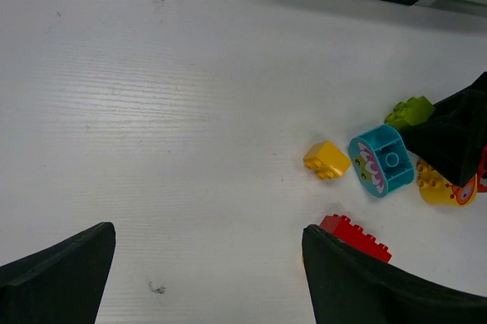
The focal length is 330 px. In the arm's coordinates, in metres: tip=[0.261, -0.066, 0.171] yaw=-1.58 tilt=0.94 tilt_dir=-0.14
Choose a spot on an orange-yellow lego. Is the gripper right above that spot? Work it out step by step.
Orange-yellow lego: pixel (325, 159)
Going straight down, the gripper lands at: (184, 219)
Offset right in the picture ≈ 0.125 m
Offset up in the picture ≈ 0.054 m
Picture right, in the arm's axes = (cos(yaw), sin(yaw)) = (cos(-1.58), sin(-1.58)) = (-0.009, -1.000)
Picture up, in the arm's axes = (-sin(yaw), cos(yaw)) = (1.000, -0.009)
Move = offset right · picture right + offset up · picture up = 0.125 · (-0.009, -1.000) + 0.054 · (1.000, -0.009) = (0.053, -0.125) m
Goal = tip + move = (0.261, -0.066) + (0.053, -0.125) = (0.314, -0.191) m
Length of the move = √(0.053² + (-0.125)²) = 0.136 m
Lined up (within 0.02 m)? 0.136 ≥ 0.02, so no
